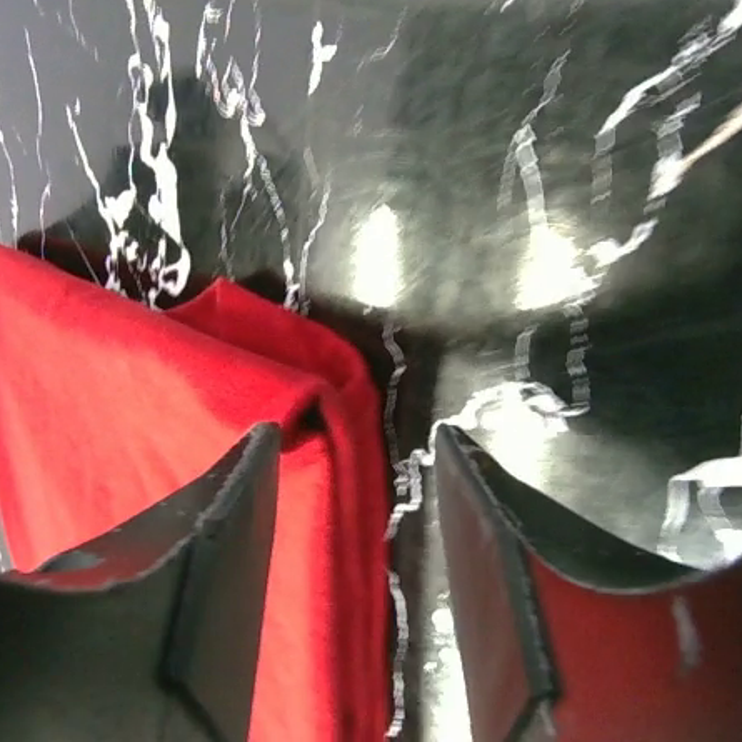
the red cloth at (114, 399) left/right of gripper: Left
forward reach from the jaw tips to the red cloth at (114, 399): 2.3 inches
